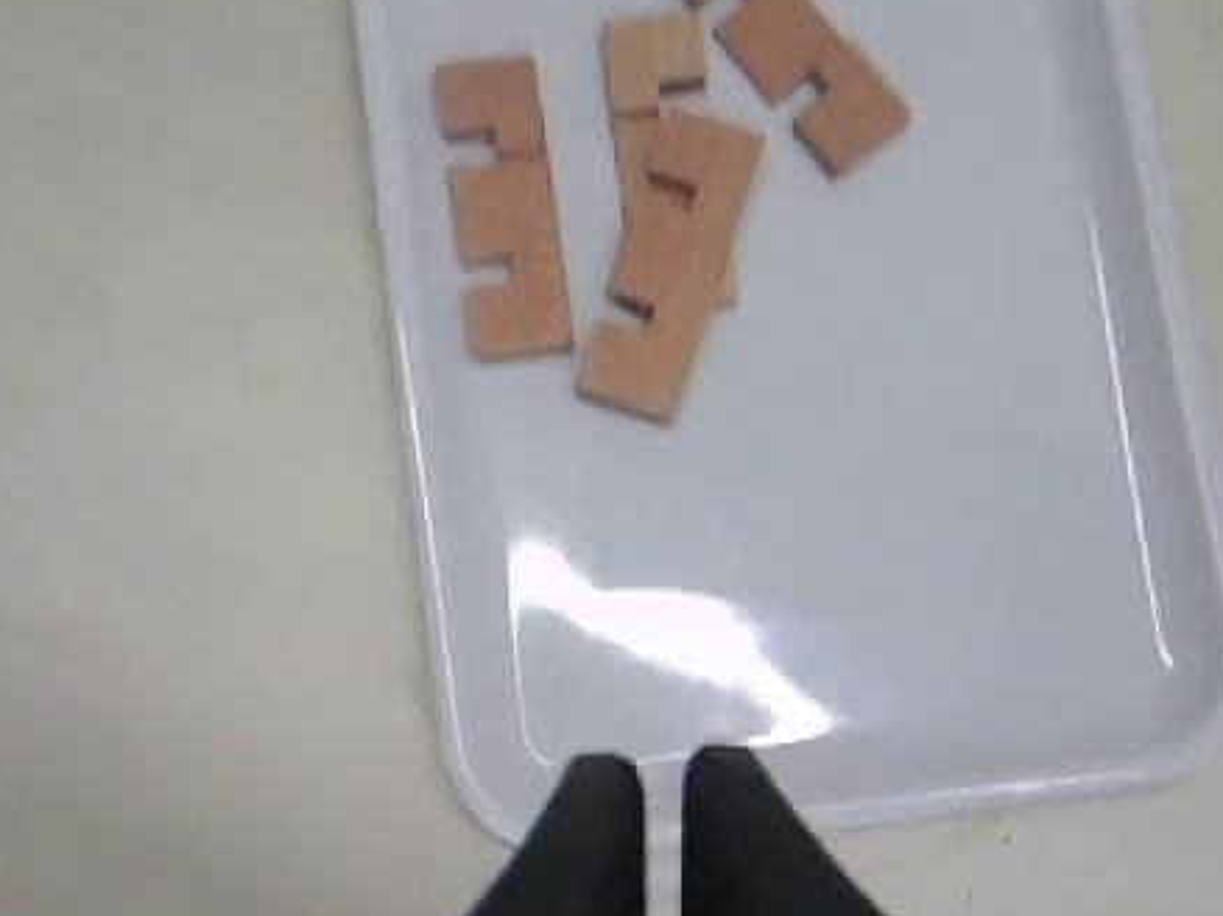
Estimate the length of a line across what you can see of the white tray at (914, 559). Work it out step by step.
Actual span ≈ 19.5 cm
Opposite edges: (407, 394), (1186, 300)
Apparent span = sqrt((1186 - 407)^2 + (394 - 300)^2) = 785 px
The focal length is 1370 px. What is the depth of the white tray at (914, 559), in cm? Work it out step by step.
Depth = focal length * actual span / apparent span = 1370 * 19.5 / 785 = 34.0 cm
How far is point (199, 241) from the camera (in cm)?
34.5
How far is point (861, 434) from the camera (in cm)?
34.5
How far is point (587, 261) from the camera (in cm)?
34.8
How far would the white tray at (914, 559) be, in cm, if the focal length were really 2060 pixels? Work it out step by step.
Depth = focal length * actual span / apparent span = 2060 * 19.5 / 785 = 51.2 cm
